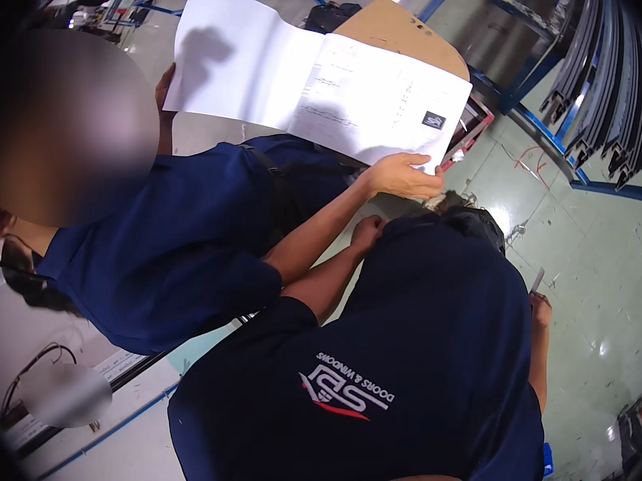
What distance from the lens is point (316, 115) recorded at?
0.554m

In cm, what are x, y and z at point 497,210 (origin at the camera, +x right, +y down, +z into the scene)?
(94.8, -16.7, 107.8)

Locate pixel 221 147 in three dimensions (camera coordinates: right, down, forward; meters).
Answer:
(-0.214, -0.199, 0.474)

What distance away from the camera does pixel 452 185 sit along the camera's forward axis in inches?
45.56

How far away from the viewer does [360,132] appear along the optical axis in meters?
0.549

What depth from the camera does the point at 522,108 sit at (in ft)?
2.460

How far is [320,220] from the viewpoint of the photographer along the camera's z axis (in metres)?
0.419

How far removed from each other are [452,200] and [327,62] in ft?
3.225

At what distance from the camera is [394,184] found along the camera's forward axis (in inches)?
16.21

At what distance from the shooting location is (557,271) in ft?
3.135

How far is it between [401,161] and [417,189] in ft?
0.190

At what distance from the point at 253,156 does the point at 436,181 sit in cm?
35.1

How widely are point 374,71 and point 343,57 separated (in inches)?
3.36

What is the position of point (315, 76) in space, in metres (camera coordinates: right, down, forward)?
(-0.018, -0.405, 0.513)

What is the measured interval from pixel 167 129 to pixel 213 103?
0.416 ft

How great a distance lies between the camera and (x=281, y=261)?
0.410 meters

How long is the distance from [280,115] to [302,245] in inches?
15.03

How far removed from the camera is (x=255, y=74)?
0.466 meters
